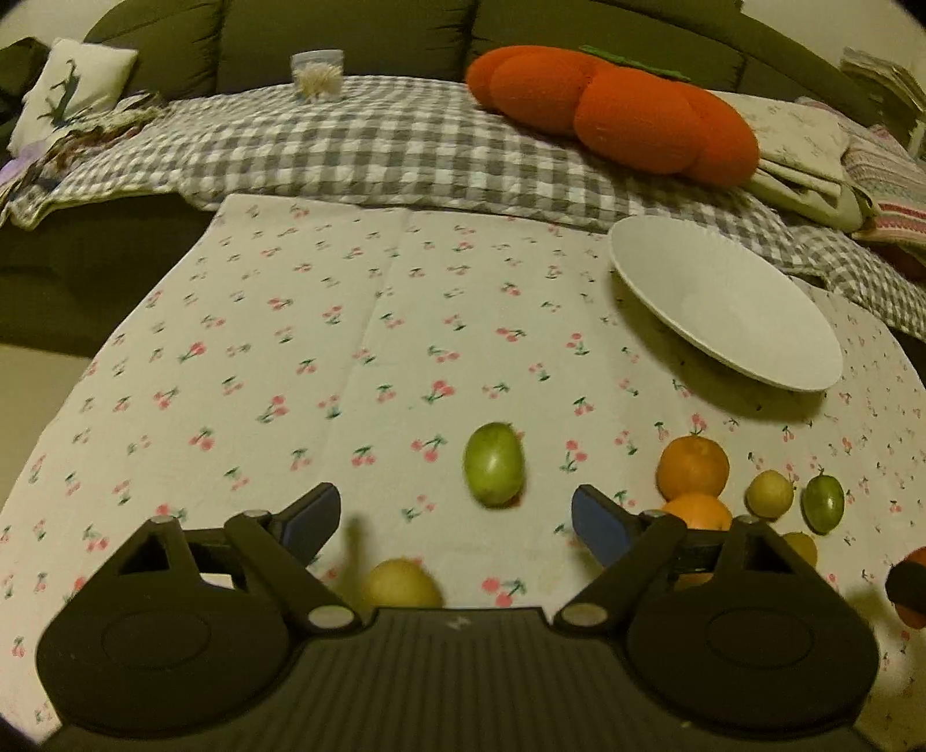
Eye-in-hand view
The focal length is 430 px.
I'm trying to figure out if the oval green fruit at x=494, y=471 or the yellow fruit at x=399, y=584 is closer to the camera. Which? the yellow fruit
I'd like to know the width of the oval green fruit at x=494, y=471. 1.0 inches
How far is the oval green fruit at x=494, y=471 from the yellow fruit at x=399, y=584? 2.4 inches
